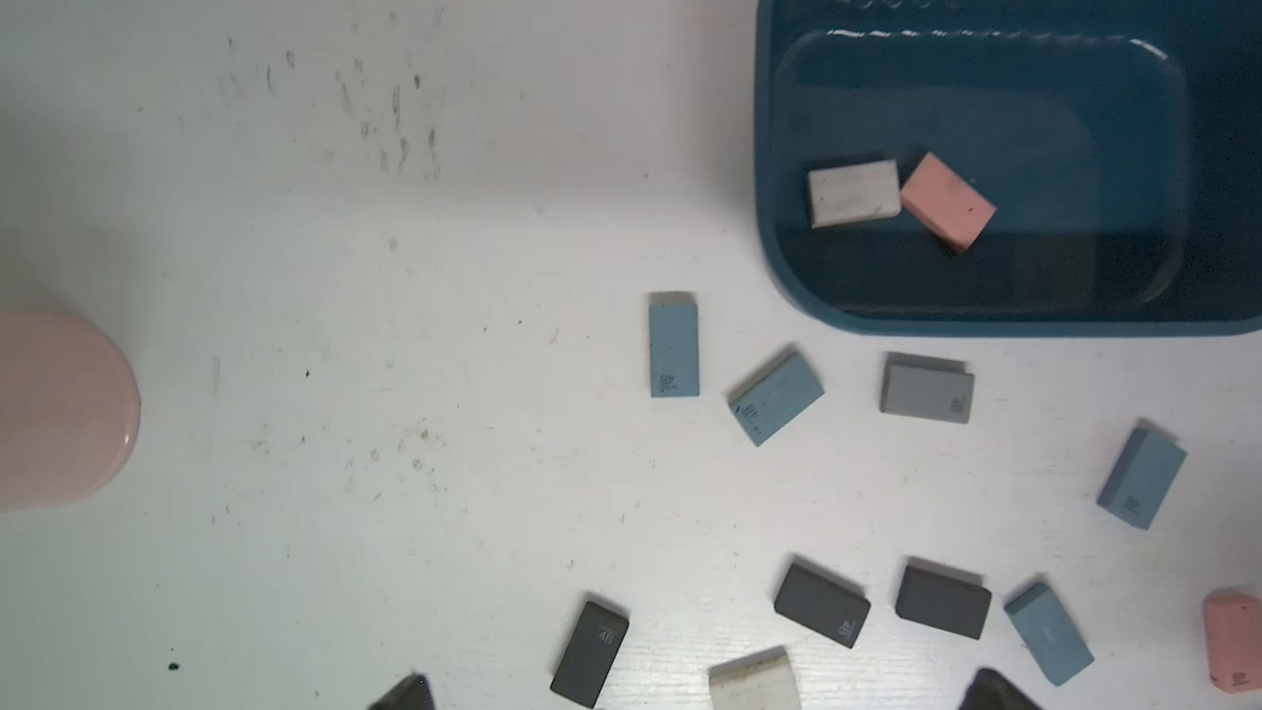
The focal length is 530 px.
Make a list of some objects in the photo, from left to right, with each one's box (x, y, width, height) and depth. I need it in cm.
black block: [551, 602, 78, 106], 27.3 cm
blue block: [650, 302, 49, 95], 26.9 cm
blue block: [731, 352, 92, 94], 27.1 cm
black block: [774, 562, 96, 86], 27.6 cm
white block: [808, 160, 93, 68], 26.5 cm
gray block: [881, 360, 93, 63], 27.3 cm
black block: [895, 564, 97, 76], 27.8 cm
pink block: [900, 153, 95, 100], 26.7 cm
blue block: [1005, 582, 89, 104], 27.9 cm
blue block: [1097, 427, 89, 103], 27.8 cm

